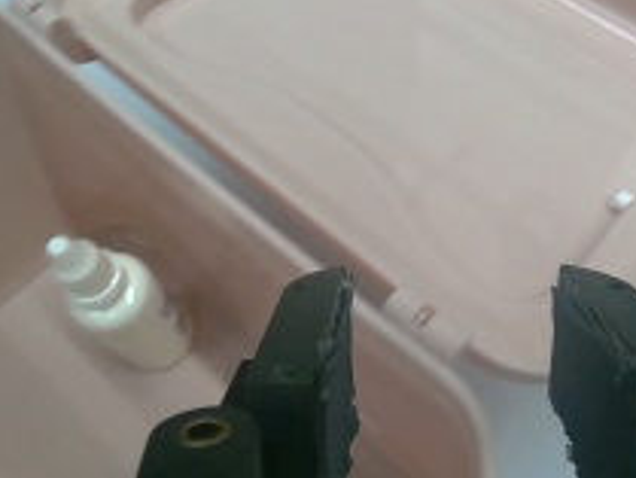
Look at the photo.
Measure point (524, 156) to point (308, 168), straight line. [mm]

68

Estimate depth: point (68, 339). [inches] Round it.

12

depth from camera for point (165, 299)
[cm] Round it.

25

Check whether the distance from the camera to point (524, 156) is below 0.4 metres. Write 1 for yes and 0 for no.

1

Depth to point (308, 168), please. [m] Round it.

0.21

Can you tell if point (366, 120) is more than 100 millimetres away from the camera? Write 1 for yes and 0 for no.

1

